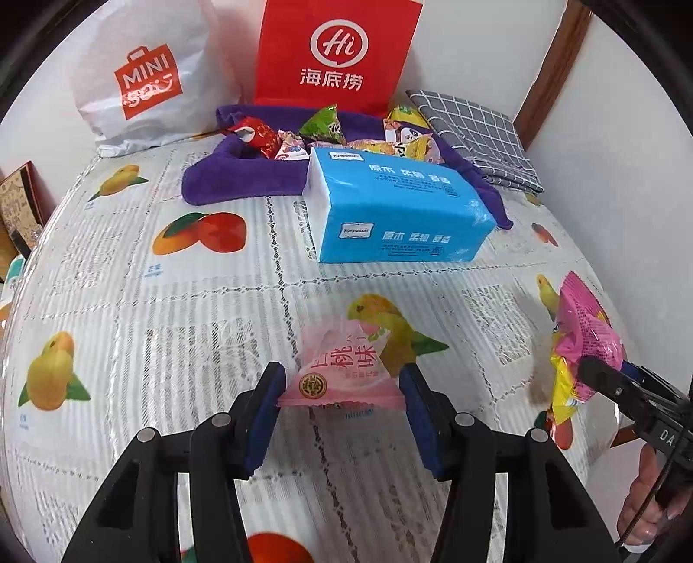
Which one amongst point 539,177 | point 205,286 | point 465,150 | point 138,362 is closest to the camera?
point 138,362

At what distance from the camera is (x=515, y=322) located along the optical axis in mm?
210

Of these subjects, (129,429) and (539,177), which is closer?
(129,429)

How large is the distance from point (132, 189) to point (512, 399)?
1.380ft

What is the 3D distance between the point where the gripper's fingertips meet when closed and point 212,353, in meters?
0.078

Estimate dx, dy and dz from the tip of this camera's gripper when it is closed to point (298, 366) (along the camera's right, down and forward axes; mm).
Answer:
(-25, 3, 21)

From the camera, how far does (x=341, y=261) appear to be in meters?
0.203

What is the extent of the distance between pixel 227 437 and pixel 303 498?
0.079m

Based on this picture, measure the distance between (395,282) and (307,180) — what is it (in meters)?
0.120

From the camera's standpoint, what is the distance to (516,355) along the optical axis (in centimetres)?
18.7

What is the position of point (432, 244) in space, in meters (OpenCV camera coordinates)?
(0.076, -0.047, 0.210)

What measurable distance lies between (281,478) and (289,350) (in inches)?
2.96

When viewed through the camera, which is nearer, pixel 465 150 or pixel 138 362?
pixel 138 362

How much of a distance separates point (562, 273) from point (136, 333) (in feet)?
1.625

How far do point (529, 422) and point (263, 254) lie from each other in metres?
0.248

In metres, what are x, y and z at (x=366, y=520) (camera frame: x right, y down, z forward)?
(0.014, 0.119, 0.107)

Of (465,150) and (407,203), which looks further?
(465,150)

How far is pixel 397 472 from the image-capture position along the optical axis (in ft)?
0.412

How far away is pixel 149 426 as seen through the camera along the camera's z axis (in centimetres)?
10.8

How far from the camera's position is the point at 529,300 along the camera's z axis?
0.776ft

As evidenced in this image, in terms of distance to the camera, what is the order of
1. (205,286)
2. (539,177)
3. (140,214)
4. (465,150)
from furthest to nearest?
(539,177)
(465,150)
(140,214)
(205,286)

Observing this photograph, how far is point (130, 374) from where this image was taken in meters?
0.121

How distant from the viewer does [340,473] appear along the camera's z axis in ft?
0.396

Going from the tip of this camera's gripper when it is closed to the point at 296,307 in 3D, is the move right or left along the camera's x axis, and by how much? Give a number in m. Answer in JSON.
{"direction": "left", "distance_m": 0.029}

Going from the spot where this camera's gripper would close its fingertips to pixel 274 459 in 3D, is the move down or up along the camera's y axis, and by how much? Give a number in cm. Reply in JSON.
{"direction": "down", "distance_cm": 4.8}

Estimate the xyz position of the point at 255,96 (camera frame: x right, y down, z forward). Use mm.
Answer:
(-129, -308, 298)

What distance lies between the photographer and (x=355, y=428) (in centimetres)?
13.5
